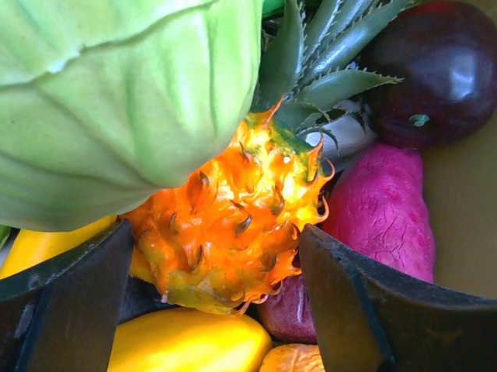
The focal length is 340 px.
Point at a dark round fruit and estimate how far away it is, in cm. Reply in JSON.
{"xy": [436, 48], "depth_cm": 13.5}
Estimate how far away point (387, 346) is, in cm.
6.9
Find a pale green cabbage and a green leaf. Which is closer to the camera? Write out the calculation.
Pale green cabbage: at (73, 100), depth ≈ 5.5 cm
Green leaf: at (345, 83), depth ≈ 14.6 cm
Compare the depths: 5.5 < 14.6
Closer to the camera: pale green cabbage
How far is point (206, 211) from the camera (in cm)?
12.9
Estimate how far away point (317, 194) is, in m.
0.15
